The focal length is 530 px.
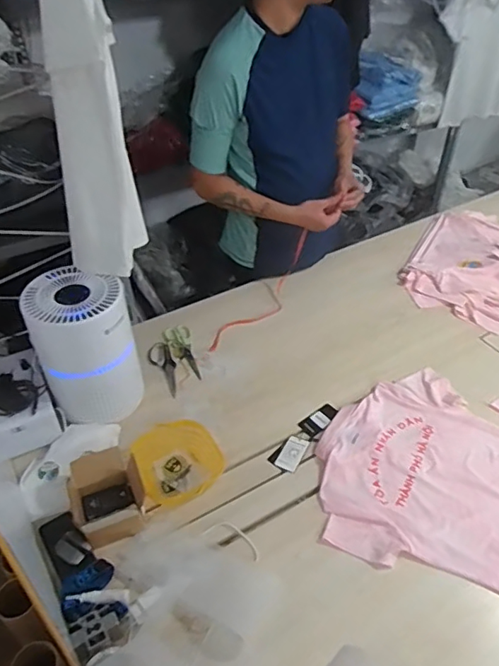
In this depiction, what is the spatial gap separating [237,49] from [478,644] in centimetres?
130.0

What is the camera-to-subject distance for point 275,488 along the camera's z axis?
3.529 ft

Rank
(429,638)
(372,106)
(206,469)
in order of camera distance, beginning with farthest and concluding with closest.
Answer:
1. (372,106)
2. (206,469)
3. (429,638)

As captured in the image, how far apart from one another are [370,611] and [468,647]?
159 millimetres

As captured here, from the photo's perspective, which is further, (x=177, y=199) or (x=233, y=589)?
(x=177, y=199)

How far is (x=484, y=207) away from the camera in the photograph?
6.420 feet

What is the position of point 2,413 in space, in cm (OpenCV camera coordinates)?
(-50.7, 16.6, 109.4)

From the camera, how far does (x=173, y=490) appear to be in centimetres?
106.7

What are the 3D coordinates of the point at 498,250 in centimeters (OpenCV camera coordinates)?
(78.4, -25.8, 165.2)

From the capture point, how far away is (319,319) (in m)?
1.473

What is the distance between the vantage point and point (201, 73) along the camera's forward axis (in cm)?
128.7

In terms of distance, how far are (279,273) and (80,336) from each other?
2.374 ft

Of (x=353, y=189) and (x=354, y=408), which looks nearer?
(x=354, y=408)

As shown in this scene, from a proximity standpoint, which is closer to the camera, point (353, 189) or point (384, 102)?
point (353, 189)

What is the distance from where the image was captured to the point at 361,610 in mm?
892

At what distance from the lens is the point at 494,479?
1.072m

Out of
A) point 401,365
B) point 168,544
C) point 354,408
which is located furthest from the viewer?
point 401,365

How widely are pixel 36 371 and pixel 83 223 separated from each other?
351 millimetres

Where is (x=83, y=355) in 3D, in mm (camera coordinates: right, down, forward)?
(-324, 45, 1041)

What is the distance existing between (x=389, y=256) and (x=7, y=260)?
3.676ft

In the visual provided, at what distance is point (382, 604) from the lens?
0.892 metres

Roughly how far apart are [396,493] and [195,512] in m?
0.402

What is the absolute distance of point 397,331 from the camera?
1.432 m
